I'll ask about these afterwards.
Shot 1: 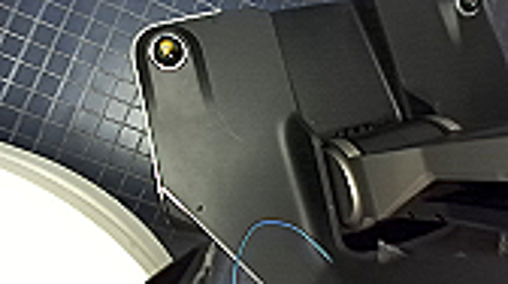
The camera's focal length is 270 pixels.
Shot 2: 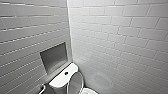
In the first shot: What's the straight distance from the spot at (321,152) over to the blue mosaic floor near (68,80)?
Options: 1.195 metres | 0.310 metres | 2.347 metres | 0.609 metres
0.609 metres
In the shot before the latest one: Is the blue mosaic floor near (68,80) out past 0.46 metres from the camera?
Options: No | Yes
Yes
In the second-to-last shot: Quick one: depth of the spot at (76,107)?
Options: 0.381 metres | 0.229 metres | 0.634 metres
0.634 metres
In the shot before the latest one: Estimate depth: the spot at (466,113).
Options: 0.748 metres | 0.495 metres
0.495 metres
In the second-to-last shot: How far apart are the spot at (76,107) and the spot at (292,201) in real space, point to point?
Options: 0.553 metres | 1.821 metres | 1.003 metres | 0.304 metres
0.553 metres
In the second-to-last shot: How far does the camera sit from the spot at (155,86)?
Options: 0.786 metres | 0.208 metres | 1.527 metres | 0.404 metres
0.404 metres
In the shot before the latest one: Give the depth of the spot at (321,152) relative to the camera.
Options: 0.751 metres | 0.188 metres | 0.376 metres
0.376 metres
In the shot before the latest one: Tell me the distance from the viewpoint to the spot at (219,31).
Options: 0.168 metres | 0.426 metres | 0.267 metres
0.426 metres
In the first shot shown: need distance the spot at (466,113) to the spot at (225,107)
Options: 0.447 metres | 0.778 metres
0.447 metres
